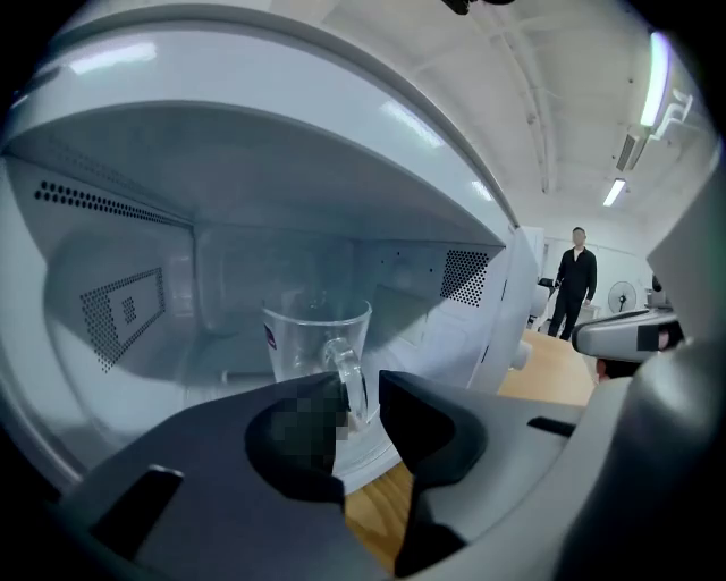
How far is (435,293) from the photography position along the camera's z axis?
0.673 feet

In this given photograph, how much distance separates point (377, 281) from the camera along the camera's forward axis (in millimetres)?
299

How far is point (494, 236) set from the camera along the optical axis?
0.111m

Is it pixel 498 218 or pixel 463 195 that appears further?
pixel 498 218

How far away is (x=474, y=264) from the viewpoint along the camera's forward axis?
0.162 m

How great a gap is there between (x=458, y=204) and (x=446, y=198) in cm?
1.0

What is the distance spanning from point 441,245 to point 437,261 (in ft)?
0.066

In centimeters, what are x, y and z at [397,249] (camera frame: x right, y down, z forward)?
(5.3, -6.2, 25.5)

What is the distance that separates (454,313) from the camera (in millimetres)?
185

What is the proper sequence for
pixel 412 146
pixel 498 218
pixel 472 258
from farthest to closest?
1. pixel 472 258
2. pixel 498 218
3. pixel 412 146

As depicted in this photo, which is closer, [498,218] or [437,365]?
[498,218]

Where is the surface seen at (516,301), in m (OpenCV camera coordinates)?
(0.174, 0.013, 0.156)

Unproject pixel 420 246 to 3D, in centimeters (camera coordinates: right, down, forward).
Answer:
(7.7, -5.7, 22.0)

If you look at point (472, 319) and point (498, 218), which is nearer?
point (498, 218)

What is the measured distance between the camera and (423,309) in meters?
0.220

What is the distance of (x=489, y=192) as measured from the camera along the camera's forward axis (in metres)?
0.086

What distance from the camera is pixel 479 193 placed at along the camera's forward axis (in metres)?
0.079

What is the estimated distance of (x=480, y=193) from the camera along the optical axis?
0.079 meters

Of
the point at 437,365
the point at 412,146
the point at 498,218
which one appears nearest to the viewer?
the point at 412,146

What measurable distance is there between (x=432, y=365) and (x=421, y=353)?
2.3 centimetres

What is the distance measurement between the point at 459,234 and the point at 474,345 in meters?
0.124

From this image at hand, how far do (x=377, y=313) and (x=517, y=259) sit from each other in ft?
0.735

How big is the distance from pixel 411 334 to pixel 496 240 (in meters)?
0.165
